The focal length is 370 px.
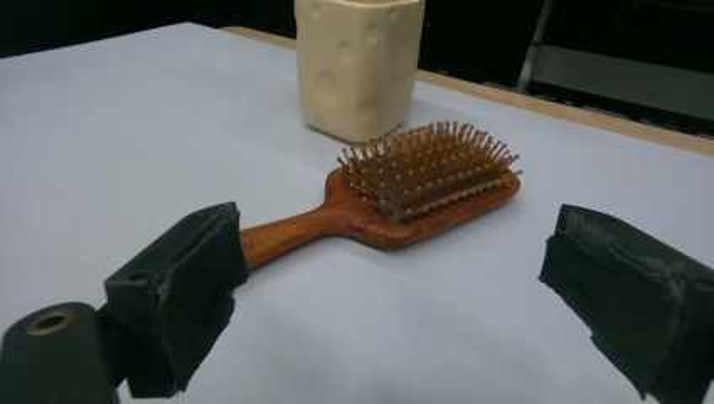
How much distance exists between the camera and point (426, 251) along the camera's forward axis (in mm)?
220

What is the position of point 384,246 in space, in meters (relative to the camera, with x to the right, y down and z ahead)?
(0.017, 0.027, 0.221)

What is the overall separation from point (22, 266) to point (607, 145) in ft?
1.460

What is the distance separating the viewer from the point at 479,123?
1.180ft

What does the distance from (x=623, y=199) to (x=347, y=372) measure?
0.241m

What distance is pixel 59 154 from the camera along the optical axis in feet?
0.947

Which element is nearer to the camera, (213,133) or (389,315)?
(389,315)

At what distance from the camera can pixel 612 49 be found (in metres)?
1.424

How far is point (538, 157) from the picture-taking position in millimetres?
313

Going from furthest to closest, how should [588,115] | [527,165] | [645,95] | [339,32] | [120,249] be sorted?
[645,95]
[588,115]
[527,165]
[339,32]
[120,249]

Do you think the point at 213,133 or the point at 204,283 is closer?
the point at 204,283

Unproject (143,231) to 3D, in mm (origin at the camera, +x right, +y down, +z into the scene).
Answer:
(-131, 18, 224)

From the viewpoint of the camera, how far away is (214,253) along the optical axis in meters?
0.078

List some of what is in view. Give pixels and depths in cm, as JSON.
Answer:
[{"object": "cup", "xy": [359, 63], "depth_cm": 26.6}, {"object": "hairbrush", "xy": [396, 197], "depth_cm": 21.7}]

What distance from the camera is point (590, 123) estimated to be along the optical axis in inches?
15.72

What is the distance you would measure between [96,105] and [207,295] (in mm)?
380

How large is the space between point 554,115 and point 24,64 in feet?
2.066

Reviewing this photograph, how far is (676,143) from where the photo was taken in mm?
376
